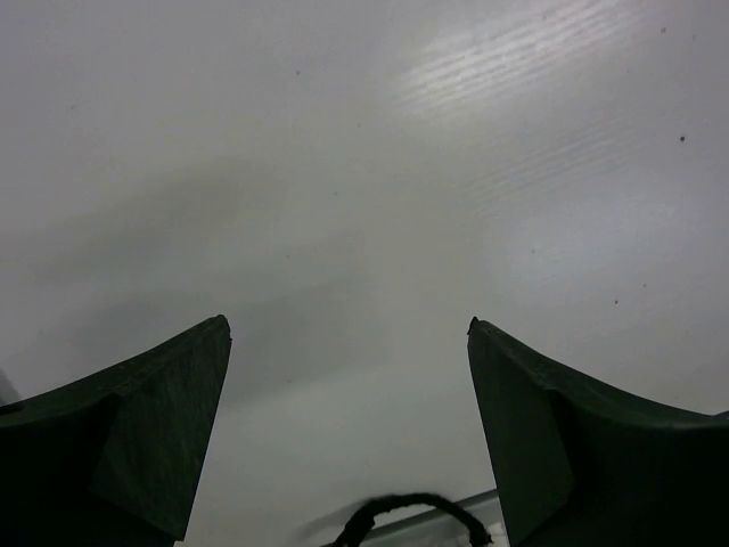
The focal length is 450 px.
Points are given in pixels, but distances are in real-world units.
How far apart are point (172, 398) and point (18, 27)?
0.243 m

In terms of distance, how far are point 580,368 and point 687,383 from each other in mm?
83

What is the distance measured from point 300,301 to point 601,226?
197 mm

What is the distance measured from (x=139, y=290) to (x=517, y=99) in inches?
10.01

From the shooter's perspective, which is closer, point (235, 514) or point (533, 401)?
point (533, 401)

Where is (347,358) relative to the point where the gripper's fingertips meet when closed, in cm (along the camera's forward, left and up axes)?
(14.8, 0.7, -3.8)

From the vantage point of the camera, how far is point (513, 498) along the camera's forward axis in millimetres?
106

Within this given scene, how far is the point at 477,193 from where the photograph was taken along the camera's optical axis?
0.886 feet

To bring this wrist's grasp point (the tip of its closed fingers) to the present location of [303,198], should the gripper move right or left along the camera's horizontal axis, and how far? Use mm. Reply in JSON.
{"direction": "left", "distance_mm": 32}

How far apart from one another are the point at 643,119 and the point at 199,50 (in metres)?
0.257

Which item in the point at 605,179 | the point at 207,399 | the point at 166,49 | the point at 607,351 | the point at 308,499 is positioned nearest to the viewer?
the point at 207,399

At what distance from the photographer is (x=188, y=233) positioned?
10.49 inches

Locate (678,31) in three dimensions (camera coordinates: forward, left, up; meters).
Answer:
(0.249, -0.174, 0.137)

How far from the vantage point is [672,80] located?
0.842 ft

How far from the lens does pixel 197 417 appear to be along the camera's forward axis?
0.121 metres

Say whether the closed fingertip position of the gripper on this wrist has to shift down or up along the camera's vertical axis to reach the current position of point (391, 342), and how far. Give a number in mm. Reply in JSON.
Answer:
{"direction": "down", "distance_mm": 27}

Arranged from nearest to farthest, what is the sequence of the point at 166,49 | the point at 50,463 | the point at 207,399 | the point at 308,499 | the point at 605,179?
1. the point at 50,463
2. the point at 207,399
3. the point at 166,49
4. the point at 605,179
5. the point at 308,499

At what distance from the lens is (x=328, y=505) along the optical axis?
332 millimetres

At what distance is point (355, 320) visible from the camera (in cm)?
29.0

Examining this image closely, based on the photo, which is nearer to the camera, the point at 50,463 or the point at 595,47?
the point at 50,463

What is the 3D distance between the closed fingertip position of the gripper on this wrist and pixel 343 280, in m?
0.133

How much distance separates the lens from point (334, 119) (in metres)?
0.253

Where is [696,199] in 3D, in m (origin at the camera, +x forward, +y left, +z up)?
(0.278, -0.206, 0.047)

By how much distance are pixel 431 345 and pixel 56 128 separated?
256 millimetres

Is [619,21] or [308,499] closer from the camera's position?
[619,21]

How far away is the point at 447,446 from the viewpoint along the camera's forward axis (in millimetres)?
322

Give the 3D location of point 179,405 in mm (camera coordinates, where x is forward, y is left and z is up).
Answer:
(109, 47, -32)
